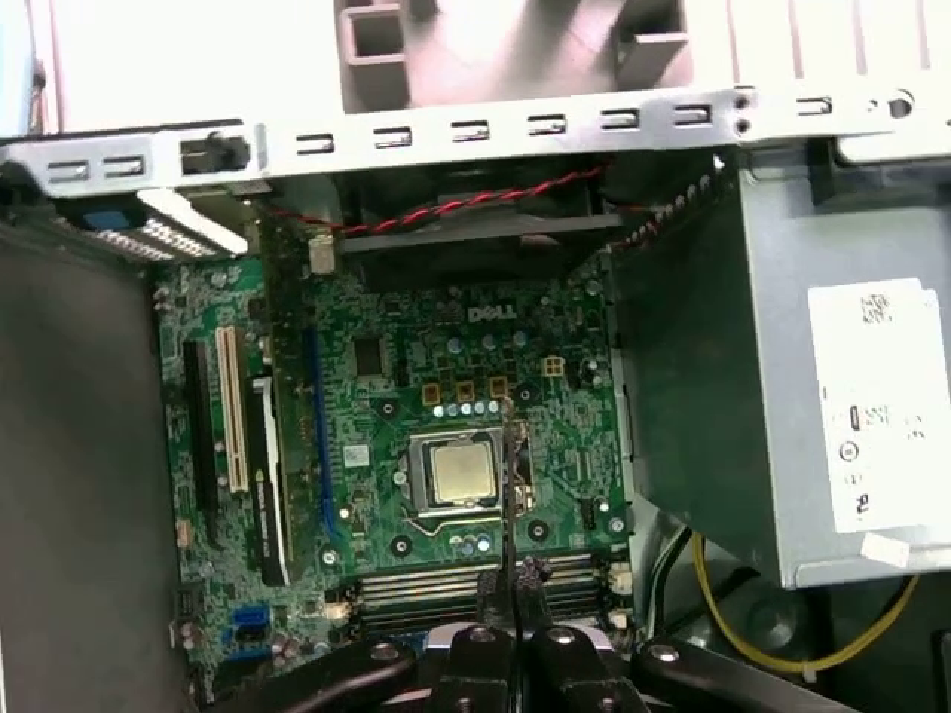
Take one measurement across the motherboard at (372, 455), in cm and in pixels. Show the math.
Actual size ≈ 24.2 cm
Edge pixels: (171, 472), (617, 435)
Size in pixels = √((617 − 171)² + (472 − 435)²) = 448 px
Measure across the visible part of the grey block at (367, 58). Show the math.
Actual size ≈ 3.2 cm
Edge pixels: (343, 61), (405, 55)
Size in pixels = √((405 − 343)² + (61 − 55)²) = 62 px
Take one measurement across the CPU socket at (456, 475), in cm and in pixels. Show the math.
Actual size ≈ 4.5 cm
Edge pixels: (453, 432), (460, 515)
Size in pixels = √((460 − 453)² + (515 − 432)²) = 83 px
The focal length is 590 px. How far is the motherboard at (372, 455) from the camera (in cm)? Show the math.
Depth = focal length × actual size ÷ size in pixels = 590 × 24.2 ÷ 448 = 31.9 cm
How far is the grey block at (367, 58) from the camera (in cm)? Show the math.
Depth = focal length × actual size ÷ size in pixels = 590 × 3.2 ÷ 62 = 30.5 cm
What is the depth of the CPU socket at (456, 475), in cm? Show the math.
Depth = focal length × actual size ÷ size in pixels = 590 × 4.5 ÷ 83 = 32.0 cm
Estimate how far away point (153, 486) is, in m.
0.298
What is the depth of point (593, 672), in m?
0.103
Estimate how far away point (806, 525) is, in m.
0.184
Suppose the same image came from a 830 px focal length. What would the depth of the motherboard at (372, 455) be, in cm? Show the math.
Depth = focal length × actual size ÷ size in pixels = 830 × 24.2 ÷ 448 = 44.8 cm
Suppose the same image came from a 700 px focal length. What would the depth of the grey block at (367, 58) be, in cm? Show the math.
Depth = focal length × actual size ÷ size in pixels = 700 × 3.2 ÷ 62 = 36.1 cm
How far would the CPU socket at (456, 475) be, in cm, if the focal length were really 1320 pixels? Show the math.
Depth = focal length × actual size ÷ size in pixels = 1320 × 4.5 ÷ 83 = 71.6 cm
